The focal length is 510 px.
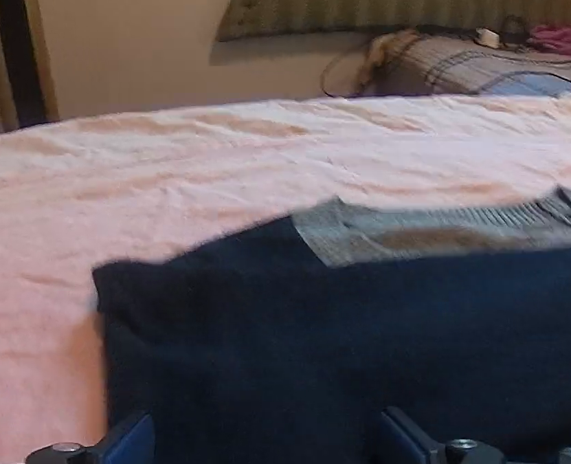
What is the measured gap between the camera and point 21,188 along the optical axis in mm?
381

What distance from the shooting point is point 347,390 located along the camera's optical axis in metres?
0.168

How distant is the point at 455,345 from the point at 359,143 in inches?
10.22

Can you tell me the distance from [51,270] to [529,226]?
0.281 meters

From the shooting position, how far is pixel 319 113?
499 mm

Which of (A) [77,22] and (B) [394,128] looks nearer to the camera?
(B) [394,128]

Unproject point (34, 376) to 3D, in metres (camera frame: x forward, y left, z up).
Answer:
(0.196, 0.108, -0.060)

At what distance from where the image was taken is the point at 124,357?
0.187 m

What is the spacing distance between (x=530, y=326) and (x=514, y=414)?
0.173 ft

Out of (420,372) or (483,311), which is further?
(483,311)

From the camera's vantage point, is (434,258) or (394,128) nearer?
(434,258)

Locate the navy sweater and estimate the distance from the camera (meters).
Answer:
(411, 335), 0.192 meters

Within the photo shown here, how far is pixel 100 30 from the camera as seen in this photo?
1123mm

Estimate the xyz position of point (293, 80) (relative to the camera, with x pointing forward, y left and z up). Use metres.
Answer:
(1.275, -0.021, 0.388)

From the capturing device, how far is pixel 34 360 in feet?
0.673

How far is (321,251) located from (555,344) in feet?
0.420

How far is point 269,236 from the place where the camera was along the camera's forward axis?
0.928 ft

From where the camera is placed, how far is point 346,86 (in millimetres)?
1266
